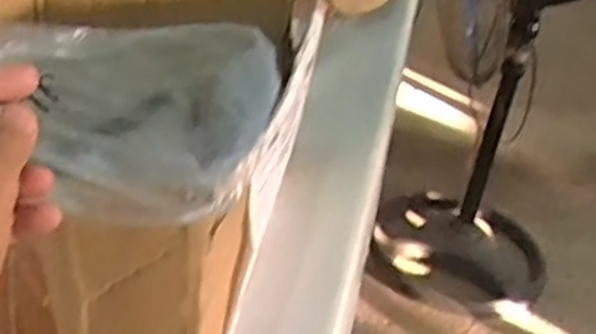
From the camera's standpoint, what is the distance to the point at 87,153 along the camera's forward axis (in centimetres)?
43.3

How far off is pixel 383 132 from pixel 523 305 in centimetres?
98.5

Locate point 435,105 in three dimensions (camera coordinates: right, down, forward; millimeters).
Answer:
(371, -167, 2276)

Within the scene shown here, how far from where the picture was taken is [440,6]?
1.346 m

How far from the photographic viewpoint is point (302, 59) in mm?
555

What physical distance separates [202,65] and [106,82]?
0.241 feet

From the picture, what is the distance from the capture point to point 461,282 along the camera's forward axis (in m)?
1.719

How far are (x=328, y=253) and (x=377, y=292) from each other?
0.990m

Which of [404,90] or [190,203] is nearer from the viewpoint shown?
[190,203]

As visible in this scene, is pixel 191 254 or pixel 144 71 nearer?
pixel 191 254

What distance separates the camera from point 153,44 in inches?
23.56

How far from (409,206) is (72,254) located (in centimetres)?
146.1

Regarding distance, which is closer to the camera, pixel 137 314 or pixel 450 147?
pixel 137 314

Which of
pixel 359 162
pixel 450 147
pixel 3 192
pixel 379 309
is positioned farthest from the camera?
pixel 450 147

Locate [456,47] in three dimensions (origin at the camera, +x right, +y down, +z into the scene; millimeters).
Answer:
(265, -199, 1407)

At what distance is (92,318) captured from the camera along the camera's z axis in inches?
19.12

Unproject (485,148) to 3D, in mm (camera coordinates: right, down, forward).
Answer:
(367, -36, 1660)

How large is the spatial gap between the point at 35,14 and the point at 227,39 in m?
0.189

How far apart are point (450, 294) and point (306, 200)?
1053 millimetres

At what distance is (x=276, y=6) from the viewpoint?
63.9 cm

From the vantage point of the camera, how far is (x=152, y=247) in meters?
0.450

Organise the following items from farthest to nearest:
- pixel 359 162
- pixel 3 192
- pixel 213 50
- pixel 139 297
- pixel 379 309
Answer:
pixel 379 309 > pixel 359 162 > pixel 213 50 > pixel 139 297 > pixel 3 192

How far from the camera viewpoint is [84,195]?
40.4 centimetres
